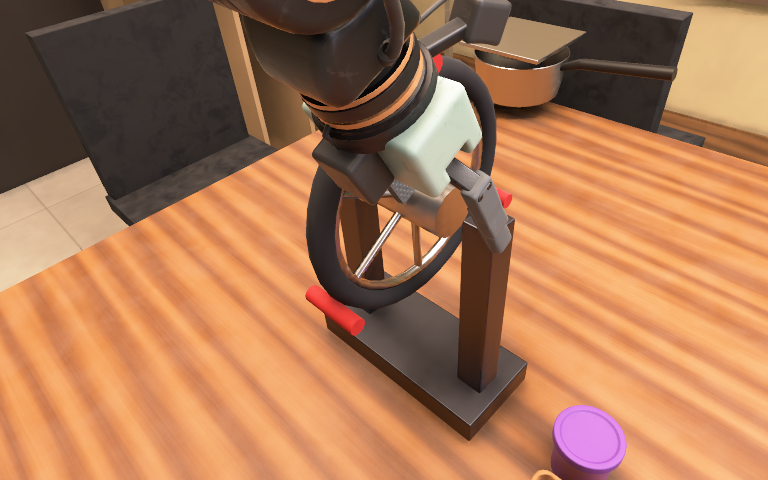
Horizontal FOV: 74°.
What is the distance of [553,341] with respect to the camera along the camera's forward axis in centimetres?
60.0

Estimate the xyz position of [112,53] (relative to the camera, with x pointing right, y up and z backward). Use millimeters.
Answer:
(-658, 452, -1243)

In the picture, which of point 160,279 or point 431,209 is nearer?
point 431,209

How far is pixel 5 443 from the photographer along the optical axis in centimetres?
55.0

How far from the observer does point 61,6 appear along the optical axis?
7.305 feet

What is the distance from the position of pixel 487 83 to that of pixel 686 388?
0.644 metres

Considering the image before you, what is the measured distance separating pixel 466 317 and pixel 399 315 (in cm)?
15.2

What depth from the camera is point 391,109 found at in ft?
0.798

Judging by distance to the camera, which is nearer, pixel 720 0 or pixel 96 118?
pixel 96 118

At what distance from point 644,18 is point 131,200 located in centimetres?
128.8

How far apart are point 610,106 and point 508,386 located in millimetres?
794

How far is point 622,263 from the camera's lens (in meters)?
0.689

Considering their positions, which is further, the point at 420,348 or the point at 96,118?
the point at 96,118

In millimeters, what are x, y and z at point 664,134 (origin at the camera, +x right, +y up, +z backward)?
(796, 299, -1456)

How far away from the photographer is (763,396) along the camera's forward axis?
529 millimetres

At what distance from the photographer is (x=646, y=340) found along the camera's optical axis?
1.941ft

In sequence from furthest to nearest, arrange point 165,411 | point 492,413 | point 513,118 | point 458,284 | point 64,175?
point 64,175, point 513,118, point 458,284, point 165,411, point 492,413

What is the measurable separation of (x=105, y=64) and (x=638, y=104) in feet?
3.996

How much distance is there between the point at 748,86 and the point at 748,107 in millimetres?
85

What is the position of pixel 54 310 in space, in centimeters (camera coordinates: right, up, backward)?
(-44.8, -9.6, -69.8)

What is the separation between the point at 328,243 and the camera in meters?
0.382

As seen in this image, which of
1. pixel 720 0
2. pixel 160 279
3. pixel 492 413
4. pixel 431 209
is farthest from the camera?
pixel 720 0

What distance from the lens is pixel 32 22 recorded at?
85.74 inches
